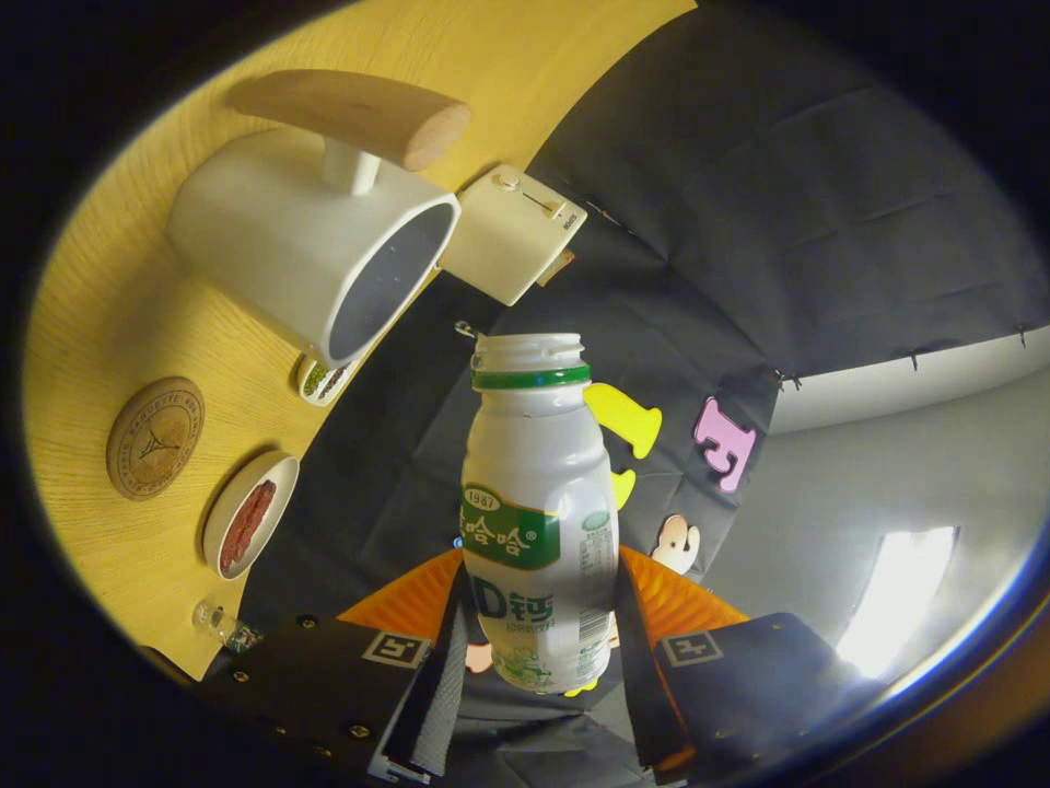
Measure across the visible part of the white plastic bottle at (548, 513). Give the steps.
Real size ≈ 4.8 cm
Opposite edges: (461, 513), (616, 513)
Size in pixels = 616 − 461 = 155 px
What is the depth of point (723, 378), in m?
1.348
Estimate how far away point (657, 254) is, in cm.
121.5
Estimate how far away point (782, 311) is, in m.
1.266
